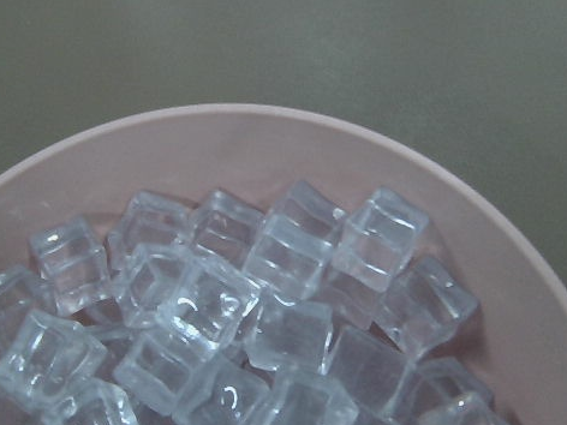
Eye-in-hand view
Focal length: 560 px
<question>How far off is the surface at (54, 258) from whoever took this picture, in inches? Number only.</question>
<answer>7.3</answer>
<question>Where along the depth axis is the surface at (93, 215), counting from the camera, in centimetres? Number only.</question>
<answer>19.4</answer>
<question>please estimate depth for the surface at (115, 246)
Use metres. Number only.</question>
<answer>0.194</answer>
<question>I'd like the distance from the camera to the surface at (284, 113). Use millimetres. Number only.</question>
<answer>176</answer>
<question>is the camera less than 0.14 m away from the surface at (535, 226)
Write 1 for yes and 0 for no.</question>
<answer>0</answer>
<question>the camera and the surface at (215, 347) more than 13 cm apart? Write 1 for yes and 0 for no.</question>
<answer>1</answer>
